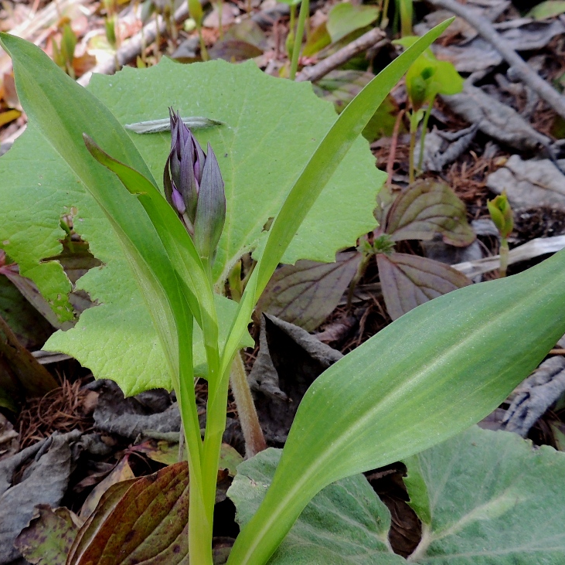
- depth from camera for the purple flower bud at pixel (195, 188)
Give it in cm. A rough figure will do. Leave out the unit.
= 15
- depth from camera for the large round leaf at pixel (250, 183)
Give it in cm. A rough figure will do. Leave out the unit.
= 21
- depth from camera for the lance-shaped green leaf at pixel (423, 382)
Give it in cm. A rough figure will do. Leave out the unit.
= 15
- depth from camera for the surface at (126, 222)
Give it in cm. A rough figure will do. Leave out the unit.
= 15
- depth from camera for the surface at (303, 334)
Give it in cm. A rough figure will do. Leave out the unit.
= 23
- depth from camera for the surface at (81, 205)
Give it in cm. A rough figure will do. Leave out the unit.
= 20
